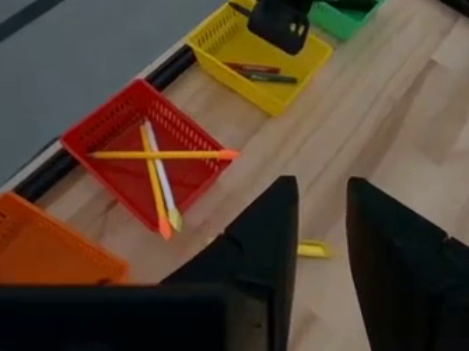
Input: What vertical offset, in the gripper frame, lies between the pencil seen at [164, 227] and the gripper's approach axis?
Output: down 18.1 cm
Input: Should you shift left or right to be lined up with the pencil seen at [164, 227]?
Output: left
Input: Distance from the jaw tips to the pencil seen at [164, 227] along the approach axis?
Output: 27.0 cm
